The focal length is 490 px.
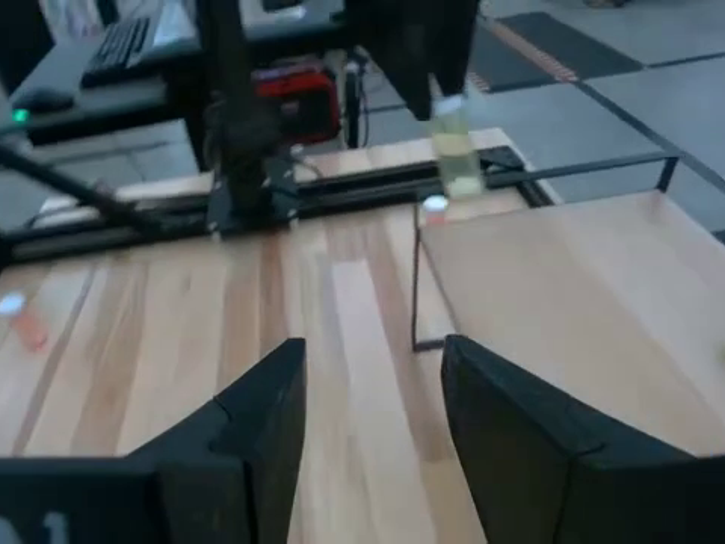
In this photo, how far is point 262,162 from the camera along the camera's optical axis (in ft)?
2.068

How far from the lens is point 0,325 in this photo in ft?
1.834

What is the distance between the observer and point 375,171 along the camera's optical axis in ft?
2.386

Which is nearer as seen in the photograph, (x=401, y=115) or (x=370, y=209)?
(x=370, y=209)

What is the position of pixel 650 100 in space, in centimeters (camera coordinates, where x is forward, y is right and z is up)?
(289.5, 164.1, 98.3)

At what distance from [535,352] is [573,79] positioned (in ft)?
11.084

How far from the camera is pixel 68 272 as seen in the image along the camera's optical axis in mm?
629

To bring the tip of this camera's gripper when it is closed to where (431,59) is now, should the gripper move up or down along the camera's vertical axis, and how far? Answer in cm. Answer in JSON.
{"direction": "up", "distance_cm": 14.9}

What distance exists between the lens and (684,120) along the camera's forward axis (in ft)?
8.823

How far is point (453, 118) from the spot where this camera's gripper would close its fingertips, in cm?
22.4

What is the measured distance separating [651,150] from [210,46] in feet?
8.301

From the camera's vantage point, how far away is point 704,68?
316.6cm

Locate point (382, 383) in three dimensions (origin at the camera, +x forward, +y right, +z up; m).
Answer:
(0.463, 0.018, -0.105)

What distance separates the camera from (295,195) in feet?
2.217

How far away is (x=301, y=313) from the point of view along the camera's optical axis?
0.541m

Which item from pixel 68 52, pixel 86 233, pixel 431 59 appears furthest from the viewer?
pixel 68 52

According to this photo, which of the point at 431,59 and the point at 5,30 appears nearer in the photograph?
the point at 431,59

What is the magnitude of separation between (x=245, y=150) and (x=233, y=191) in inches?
2.99

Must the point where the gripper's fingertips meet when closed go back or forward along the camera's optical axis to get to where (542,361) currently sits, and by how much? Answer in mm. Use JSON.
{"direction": "forward", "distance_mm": 179}

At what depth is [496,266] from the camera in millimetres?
352

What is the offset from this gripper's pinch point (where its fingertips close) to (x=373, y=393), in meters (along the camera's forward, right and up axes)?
(0.346, 0.007, -0.094)

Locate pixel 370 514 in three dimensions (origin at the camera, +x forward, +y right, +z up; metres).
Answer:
(0.372, 0.006, -0.185)

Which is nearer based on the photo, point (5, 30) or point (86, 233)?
point (86, 233)

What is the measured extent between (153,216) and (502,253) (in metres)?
0.486

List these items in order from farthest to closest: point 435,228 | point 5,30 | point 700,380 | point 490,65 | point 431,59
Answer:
1. point 490,65
2. point 5,30
3. point 435,228
4. point 431,59
5. point 700,380

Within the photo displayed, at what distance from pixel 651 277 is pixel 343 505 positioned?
27.5cm

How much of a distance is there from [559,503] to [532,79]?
3562 mm
